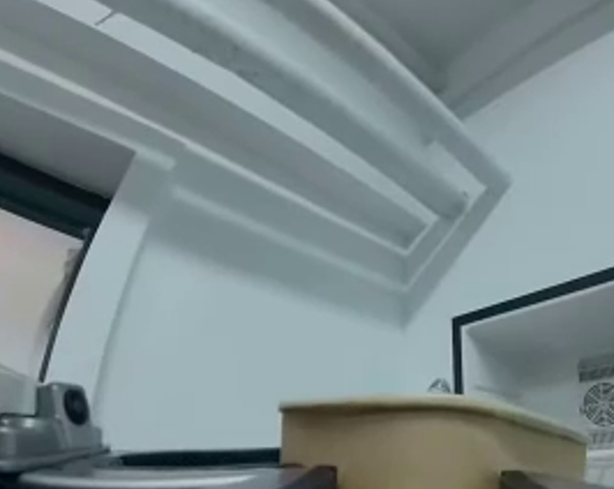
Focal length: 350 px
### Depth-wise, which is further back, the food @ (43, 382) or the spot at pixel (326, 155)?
I don't see any food in this image.

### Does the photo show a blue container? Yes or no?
no

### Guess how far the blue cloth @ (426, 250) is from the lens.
This image doesn't seem to have a blue cloth in it.

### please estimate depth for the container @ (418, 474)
roughly 91 mm

